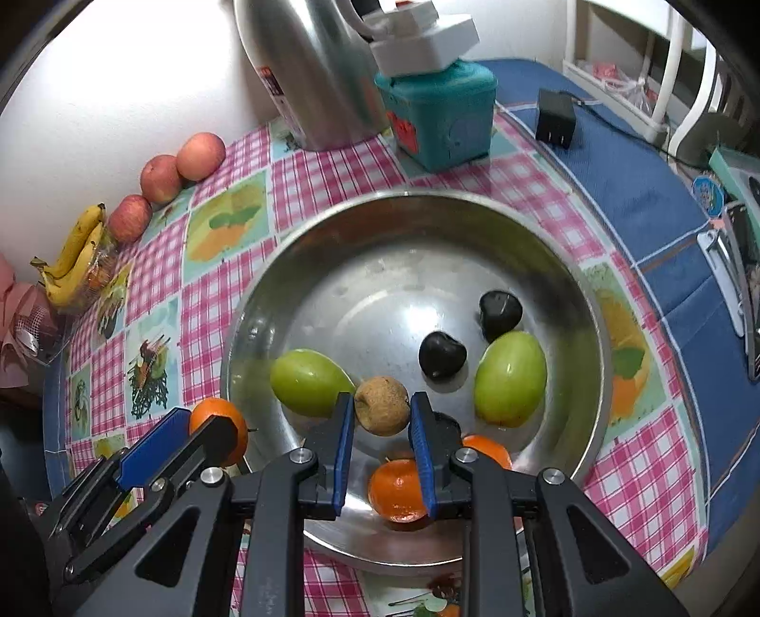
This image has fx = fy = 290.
Prompt: If I'm looking into the lens and want the green fruit @ (510, 378) moved next to the small brown round fruit @ (381, 399), do I move it to my left or right?
Response: right

Prompt: If this photo were flipped upside down, would the dropped orange @ (394, 489) appear below the green fruit @ (510, 378)?
Response: no

Prompt: After a horizontal flip of the picture, would the dropped orange @ (394, 489) sit further to the left or right than the green fruit @ (510, 378)?
Response: right

